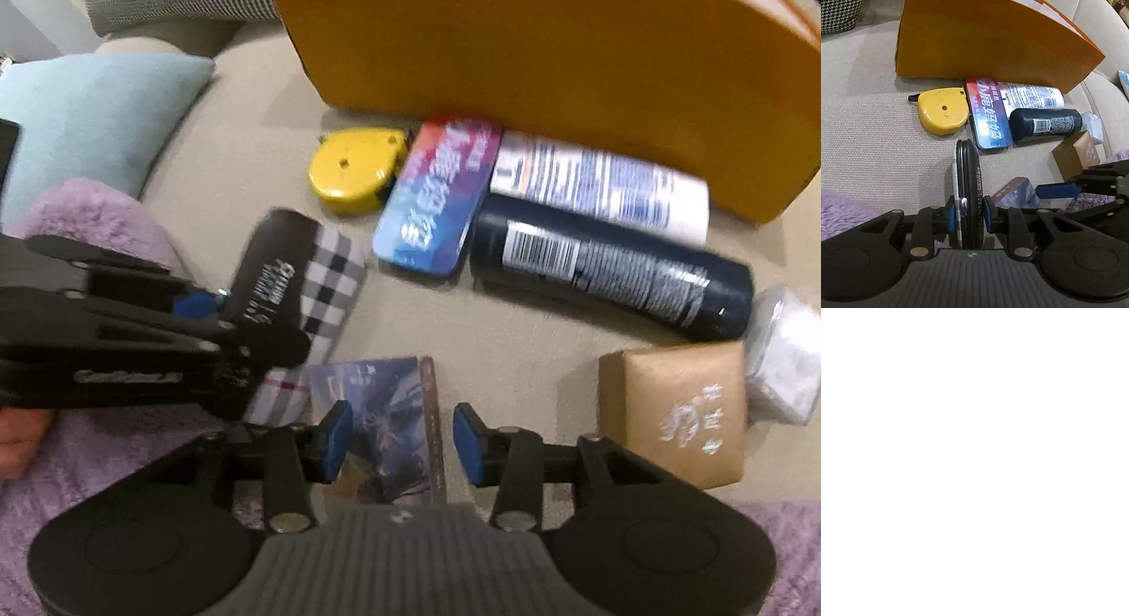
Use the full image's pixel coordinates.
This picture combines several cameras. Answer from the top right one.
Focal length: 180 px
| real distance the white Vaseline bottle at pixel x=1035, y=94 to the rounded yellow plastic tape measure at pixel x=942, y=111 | 5.5 inches |
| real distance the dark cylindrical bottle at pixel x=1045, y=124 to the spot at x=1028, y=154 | 1.8 inches |
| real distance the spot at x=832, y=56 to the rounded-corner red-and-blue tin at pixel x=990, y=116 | 9.7 inches |
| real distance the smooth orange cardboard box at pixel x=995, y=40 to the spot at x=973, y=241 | 7.6 inches |
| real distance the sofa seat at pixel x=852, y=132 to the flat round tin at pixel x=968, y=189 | 5.4 inches |
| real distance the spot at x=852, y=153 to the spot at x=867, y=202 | 2.1 inches |
